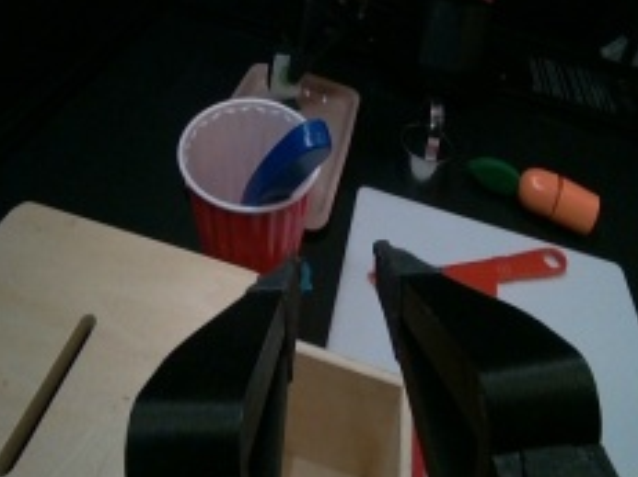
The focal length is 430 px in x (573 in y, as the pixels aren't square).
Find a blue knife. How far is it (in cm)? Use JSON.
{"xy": [296, 150], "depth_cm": 21.4}
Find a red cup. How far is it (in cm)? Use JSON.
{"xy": [249, 235], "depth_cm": 25.7}
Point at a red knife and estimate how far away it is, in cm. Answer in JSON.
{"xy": [493, 271], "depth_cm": 36.3}
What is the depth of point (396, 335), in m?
0.126
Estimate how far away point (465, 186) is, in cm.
43.5
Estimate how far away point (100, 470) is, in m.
0.154
